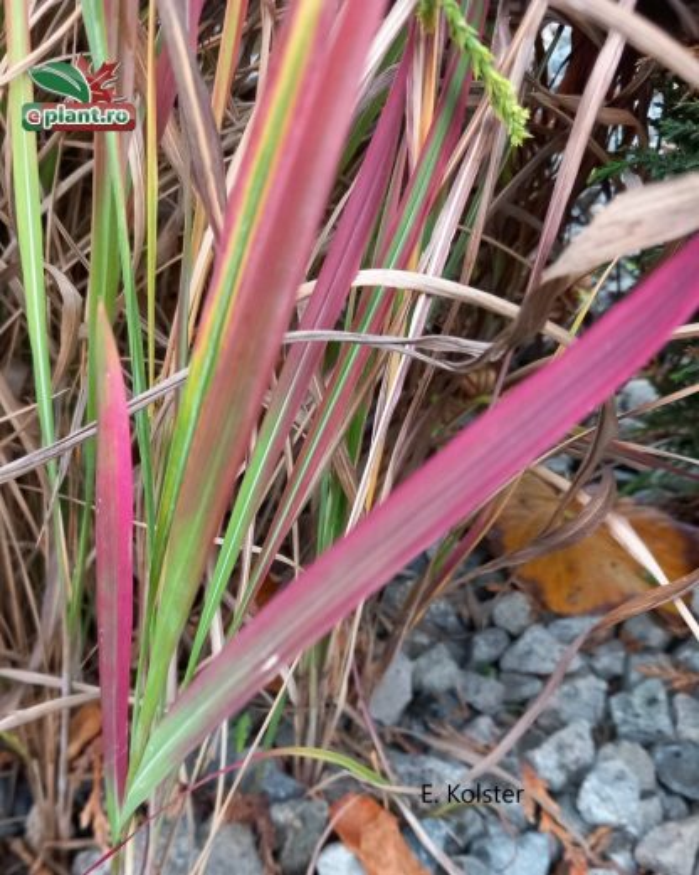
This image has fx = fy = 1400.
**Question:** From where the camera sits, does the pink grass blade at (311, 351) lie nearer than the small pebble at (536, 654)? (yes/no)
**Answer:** Yes.

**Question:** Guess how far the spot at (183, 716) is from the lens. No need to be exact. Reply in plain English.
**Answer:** Roughly 16in from the viewpoint.

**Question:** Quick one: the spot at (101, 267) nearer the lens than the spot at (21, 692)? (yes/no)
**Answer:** Yes.

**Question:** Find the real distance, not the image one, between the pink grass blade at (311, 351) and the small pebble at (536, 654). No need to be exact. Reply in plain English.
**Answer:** Roughly 11in in a straight line.

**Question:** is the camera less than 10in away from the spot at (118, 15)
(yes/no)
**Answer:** No.

